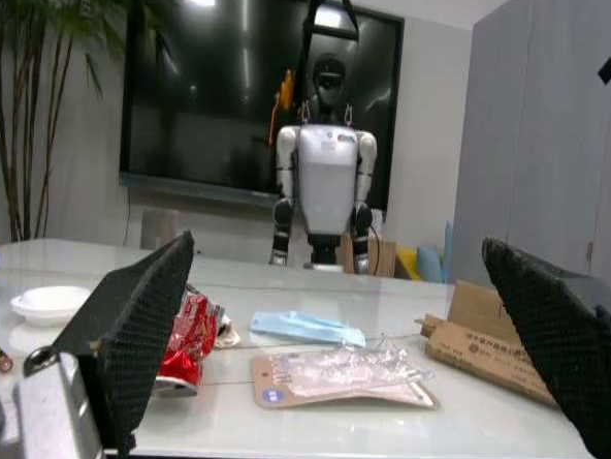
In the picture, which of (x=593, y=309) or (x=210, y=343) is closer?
(x=593, y=309)

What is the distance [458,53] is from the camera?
2.737m

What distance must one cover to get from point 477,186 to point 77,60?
8.841 feet

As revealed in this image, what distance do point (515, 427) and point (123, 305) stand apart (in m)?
0.380

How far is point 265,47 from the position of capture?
2445 millimetres

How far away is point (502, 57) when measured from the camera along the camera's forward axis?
1675mm

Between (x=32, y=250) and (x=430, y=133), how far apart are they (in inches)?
104.08

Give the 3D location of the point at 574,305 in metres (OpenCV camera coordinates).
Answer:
(0.066, 0.014, 0.081)

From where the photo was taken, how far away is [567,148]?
1312 millimetres

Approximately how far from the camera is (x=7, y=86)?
84.26 inches

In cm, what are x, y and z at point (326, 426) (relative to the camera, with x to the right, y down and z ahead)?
(1.9, 13.0, 29.1)

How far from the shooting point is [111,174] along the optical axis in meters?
2.429

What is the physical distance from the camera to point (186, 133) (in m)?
2.384

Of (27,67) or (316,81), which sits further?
(27,67)

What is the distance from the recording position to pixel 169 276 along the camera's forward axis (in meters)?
0.099

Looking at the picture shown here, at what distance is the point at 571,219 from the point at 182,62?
2.349 m

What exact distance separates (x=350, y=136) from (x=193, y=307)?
91.7cm

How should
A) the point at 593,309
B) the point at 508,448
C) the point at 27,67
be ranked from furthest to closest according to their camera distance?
the point at 27,67 → the point at 508,448 → the point at 593,309

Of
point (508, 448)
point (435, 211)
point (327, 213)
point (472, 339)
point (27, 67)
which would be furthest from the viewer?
point (435, 211)

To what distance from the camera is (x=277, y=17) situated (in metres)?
2.450

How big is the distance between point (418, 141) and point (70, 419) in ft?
9.429

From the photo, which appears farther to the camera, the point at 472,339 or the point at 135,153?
the point at 135,153

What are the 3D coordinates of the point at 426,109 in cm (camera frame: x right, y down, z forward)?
(98.6, -73.2, 270.8)
